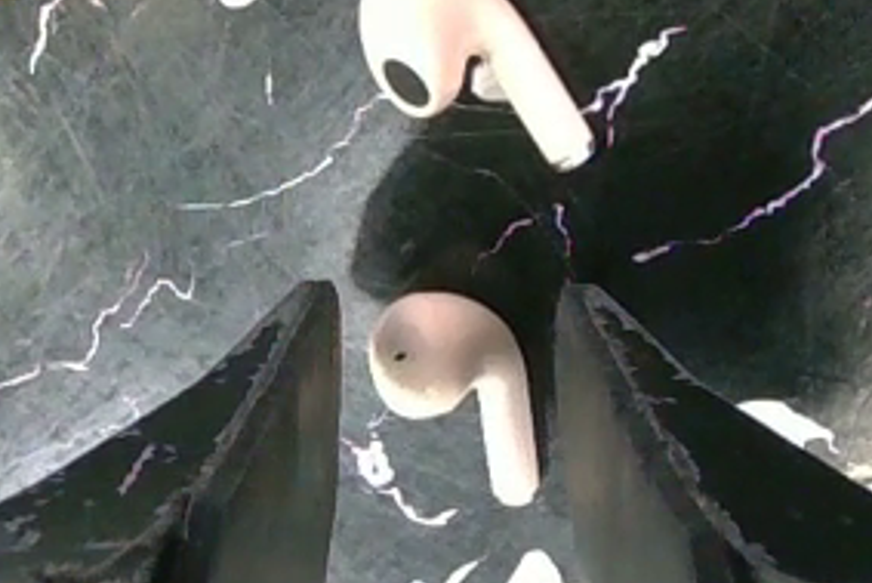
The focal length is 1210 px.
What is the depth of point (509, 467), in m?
0.16
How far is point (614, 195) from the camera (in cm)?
14.7
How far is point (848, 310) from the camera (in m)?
0.14
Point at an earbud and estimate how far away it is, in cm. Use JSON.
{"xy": [445, 350], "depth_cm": 15.3}
